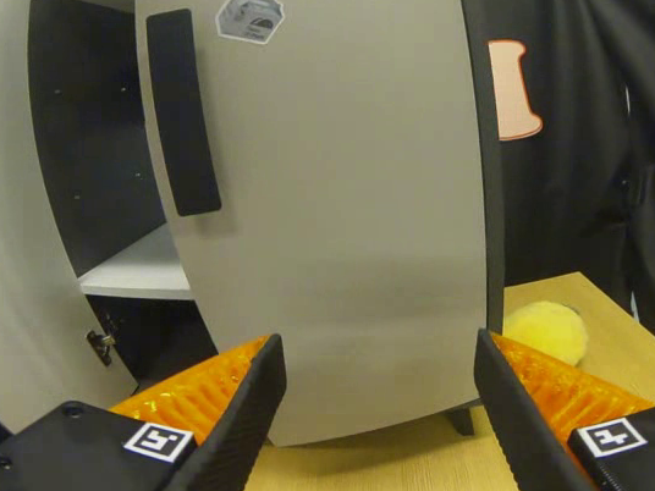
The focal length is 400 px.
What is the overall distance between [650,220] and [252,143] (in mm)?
1040

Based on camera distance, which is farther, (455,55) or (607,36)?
(607,36)

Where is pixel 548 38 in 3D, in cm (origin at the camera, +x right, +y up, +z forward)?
(63.2, 65.9, 84.2)

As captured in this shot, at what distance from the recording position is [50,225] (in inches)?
15.47

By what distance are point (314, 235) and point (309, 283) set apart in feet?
0.152

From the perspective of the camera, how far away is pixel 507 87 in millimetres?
863

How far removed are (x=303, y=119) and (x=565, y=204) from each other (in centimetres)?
100.9

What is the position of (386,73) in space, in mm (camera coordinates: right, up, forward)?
(41, 138, 252)

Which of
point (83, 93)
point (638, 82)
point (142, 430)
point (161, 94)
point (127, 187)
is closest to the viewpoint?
point (142, 430)

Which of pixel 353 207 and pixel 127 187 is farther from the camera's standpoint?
pixel 127 187

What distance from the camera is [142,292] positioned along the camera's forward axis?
399mm

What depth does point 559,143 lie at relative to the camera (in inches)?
36.40

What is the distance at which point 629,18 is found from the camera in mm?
618

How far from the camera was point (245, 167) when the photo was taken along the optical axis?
266 millimetres

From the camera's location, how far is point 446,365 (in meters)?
0.369

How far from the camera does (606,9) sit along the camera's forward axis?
26.74 inches

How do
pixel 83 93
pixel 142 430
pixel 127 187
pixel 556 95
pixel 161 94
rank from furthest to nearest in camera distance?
pixel 556 95 → pixel 127 187 → pixel 83 93 → pixel 161 94 → pixel 142 430

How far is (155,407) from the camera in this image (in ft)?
0.323

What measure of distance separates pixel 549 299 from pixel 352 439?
0.556 metres

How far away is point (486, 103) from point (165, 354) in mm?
593

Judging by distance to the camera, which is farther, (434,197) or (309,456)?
(309,456)

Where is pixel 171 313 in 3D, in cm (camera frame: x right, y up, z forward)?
(-27.5, -14.4, 64.8)

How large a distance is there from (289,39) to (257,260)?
0.184m
